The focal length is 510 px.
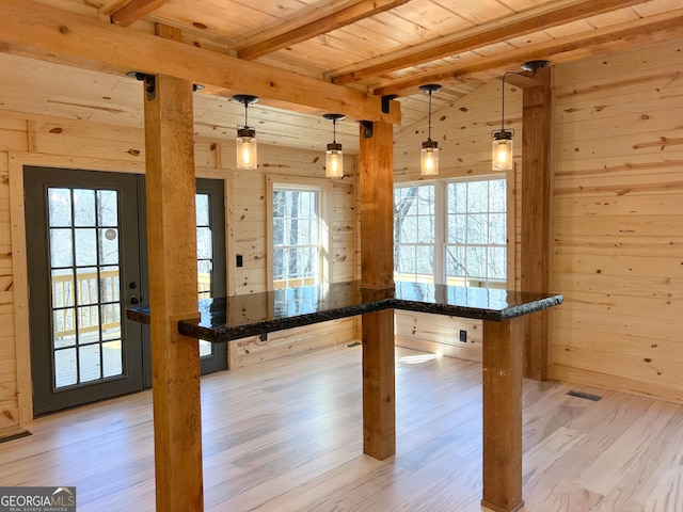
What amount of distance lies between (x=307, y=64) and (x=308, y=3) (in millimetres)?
716

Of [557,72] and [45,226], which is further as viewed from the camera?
[557,72]

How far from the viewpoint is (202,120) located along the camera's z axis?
14.2 feet

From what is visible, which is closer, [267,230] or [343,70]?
[343,70]

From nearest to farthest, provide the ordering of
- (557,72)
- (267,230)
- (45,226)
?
(45,226)
(557,72)
(267,230)

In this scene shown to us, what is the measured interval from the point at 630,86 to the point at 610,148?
1.65 feet

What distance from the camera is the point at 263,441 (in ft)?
11.1

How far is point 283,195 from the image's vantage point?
221 inches

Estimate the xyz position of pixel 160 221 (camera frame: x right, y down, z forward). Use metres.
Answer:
(-0.74, -0.14, 2.07)

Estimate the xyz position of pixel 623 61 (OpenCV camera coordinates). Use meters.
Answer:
(2.32, -1.60, 4.17)

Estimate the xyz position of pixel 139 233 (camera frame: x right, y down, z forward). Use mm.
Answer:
(-1721, -195, 4316)

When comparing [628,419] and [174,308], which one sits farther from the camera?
[628,419]

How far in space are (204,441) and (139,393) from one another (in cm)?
127

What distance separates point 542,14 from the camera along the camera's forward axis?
2.09 metres

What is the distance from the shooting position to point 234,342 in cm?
506

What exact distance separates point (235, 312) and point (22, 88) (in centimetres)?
228

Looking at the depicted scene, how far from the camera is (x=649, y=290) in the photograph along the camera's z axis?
411 centimetres

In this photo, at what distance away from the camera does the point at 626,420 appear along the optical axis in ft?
12.0

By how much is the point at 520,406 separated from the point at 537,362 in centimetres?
221

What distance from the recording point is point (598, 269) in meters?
4.37

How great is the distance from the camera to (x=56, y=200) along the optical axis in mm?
3900

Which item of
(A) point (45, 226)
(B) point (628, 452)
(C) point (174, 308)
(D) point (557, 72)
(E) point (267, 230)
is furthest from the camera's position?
(E) point (267, 230)

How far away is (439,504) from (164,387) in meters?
1.52
